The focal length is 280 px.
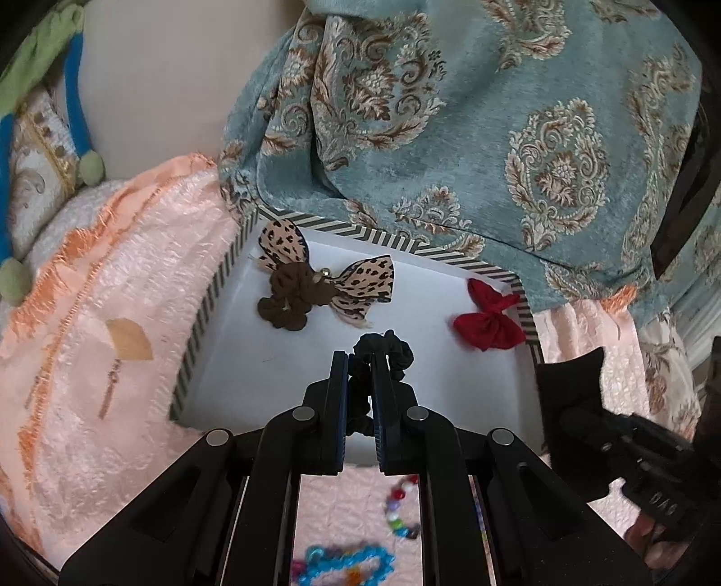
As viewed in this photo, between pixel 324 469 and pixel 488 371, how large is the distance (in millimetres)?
248

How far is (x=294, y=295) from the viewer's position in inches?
9.09

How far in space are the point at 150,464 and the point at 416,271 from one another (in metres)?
0.333

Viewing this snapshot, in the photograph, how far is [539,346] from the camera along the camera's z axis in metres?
0.256

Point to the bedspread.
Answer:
[113, 316]

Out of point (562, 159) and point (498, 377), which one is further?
point (562, 159)

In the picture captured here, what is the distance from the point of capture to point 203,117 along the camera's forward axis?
1.053 feet

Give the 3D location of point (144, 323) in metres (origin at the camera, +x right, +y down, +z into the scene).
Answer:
(-0.208, 0.027, 0.213)

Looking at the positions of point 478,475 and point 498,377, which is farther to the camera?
point 498,377

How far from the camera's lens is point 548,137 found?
0.277m

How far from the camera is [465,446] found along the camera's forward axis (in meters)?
0.069

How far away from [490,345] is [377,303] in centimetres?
12.7

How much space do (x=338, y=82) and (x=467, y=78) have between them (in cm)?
15.0

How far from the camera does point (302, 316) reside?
237 millimetres

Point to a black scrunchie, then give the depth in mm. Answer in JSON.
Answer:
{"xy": [385, 350], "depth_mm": 120}

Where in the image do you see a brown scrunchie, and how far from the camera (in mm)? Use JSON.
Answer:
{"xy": [311, 289], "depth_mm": 240}

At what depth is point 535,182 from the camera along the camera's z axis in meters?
0.312

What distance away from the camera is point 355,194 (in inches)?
13.52

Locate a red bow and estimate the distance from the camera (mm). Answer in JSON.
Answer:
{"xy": [488, 322], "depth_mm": 280}

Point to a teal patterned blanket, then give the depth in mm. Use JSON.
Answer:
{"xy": [495, 135], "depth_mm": 288}

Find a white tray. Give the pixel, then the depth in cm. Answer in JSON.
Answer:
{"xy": [225, 361], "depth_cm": 20.8}

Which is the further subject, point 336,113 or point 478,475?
point 336,113

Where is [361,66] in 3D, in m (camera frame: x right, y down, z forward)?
(0.005, -0.269, 0.245)
